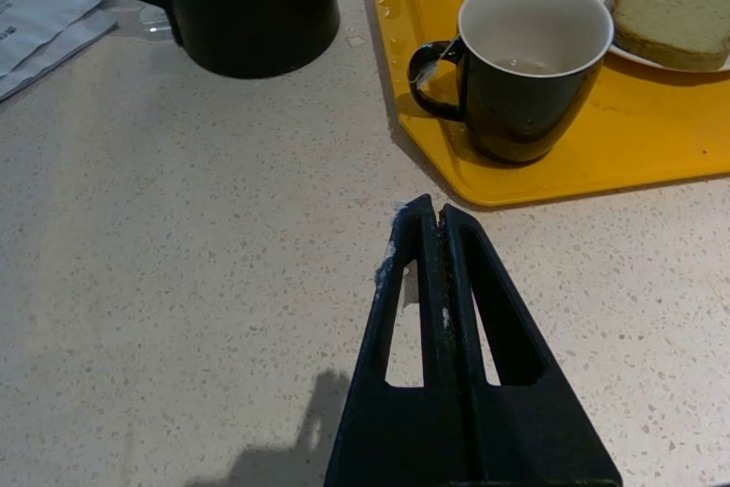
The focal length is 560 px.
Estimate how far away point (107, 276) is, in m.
0.352
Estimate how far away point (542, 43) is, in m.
0.374
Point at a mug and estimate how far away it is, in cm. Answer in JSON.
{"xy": [526, 49], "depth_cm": 38.2}
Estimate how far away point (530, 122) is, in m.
0.339
